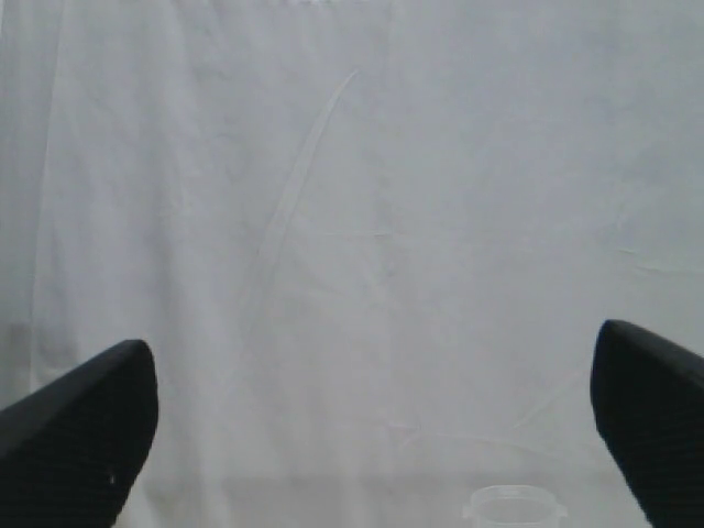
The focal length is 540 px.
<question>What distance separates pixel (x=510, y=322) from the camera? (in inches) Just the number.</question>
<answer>27.4</answer>
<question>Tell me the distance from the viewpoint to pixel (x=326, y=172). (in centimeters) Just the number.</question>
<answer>76.3</answer>
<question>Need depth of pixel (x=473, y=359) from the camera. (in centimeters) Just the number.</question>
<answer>70.6</answer>
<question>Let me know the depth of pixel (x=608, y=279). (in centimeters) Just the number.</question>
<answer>67.1</answer>
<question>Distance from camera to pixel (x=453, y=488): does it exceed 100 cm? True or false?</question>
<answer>False</answer>
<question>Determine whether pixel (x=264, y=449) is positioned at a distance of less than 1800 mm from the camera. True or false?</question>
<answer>True</answer>
